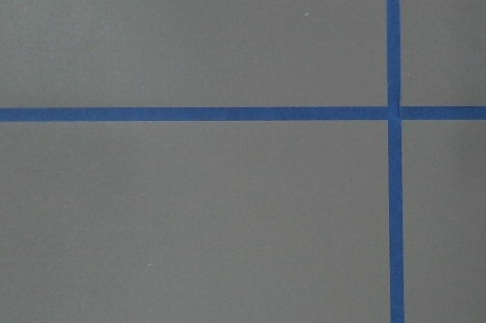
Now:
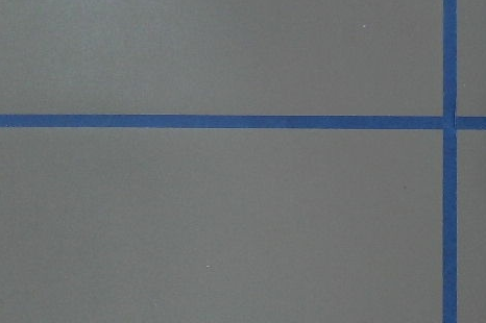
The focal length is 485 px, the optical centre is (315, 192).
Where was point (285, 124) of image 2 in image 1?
[227, 116]
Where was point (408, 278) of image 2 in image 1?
[355, 271]
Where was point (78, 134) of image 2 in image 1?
[8, 130]
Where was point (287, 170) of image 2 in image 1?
[230, 164]
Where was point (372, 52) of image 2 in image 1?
[315, 42]
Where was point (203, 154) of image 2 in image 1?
[142, 149]
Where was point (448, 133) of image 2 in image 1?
[393, 124]
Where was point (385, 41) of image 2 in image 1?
[328, 30]
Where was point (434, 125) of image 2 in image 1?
[378, 115]
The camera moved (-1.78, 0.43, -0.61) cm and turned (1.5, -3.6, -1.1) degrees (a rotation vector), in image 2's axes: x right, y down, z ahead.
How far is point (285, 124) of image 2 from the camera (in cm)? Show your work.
Same point in image 1: (227, 116)
Lens distortion: small
Without the rotation = (227, 116) rotated by (-1.5, 3.6, 1.1) degrees = (260, 128)
Disparity in x = 260 - 285 = -25 px
Pixels from centre = 260 - 315 = -55 px
Depth = (focal length * move right - pixels from centre * move ahead) / disparity = (485 * (-1.78) - (-55) * (-0.61)) / (-25) = (-863.3 - 33.55) / (-25) = -896.85 / (-25) = 35.9 cm
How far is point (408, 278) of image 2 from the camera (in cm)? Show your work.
Same point in image 1: (355, 271)
Lens distortion: small
Without the rotation = (355, 271) rotated by (-1.5, 3.6, 1.1) degrees = (384, 286)
Disparity in x = 384 - 408 = -24 px
Pixels from centre = 384 - 315 = 69 px
Depth = (focal length * move right - pixels from centre * move ahead) / disparity = (485 * (-1.78) - 69 * (-0.61)) / (-24) = (-863.3 - (-42.09)) / (-24) = -821.21 / (-24) = 34.2 cm
